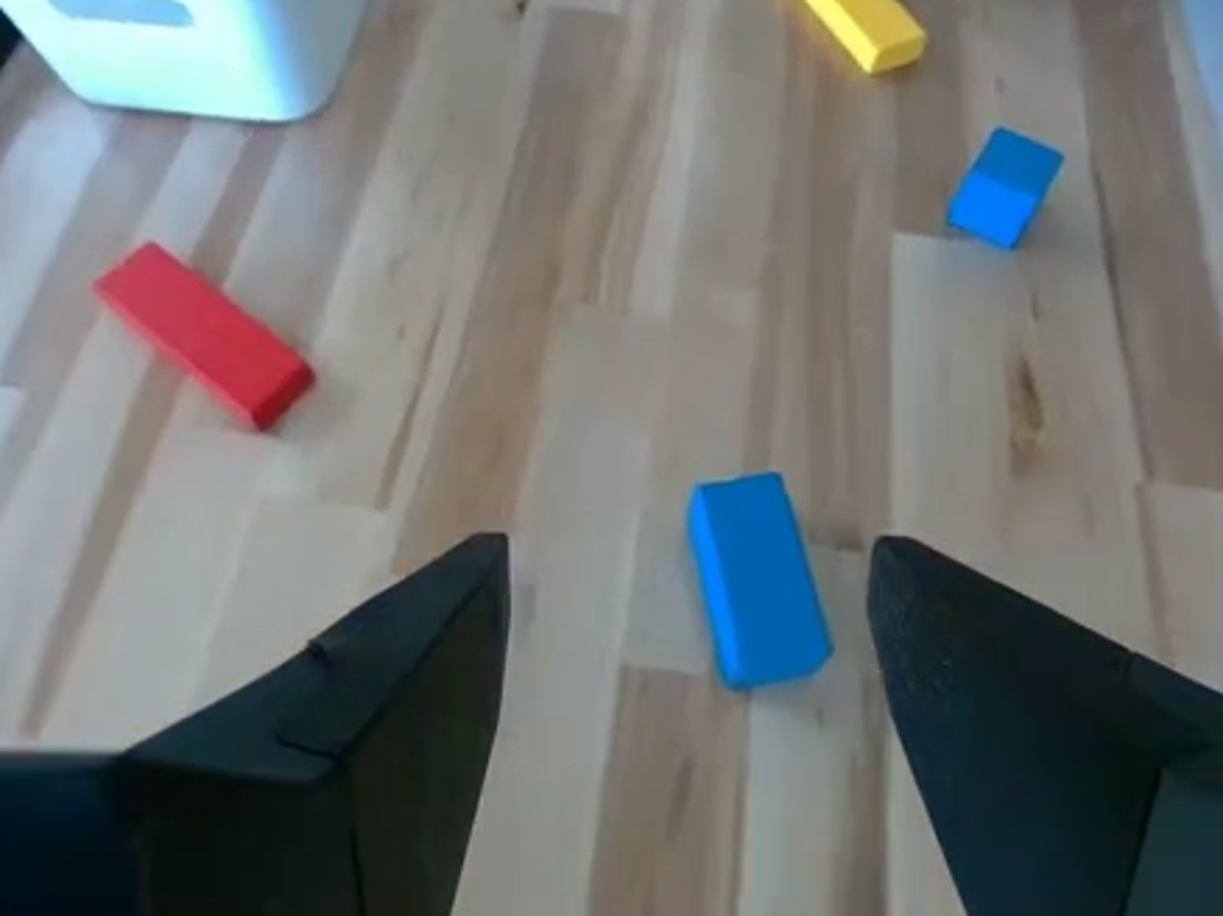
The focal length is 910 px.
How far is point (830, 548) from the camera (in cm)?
31.5
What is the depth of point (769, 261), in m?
0.371
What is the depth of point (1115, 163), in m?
0.397
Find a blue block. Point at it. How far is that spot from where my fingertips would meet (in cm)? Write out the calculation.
Where the fingertips would meet: pixel (707, 582), depth ≈ 11.0 cm
Blue block: pixel (758, 576), depth ≈ 27.9 cm
Forward = object depth - fingertip depth = 27.9 - 11.0 = 16.9 cm
Right of the fingertips ≈ 3.1 cm
Down from the fingertips ≈ 2.8 cm
Total distance = sqrt(forward^2 + right^2 + down^2) = sqrt(16.9^2 + 3.1^2 + 2.8^2) = 17.4 cm
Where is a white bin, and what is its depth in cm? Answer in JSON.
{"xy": [143, 26], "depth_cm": 35.6}
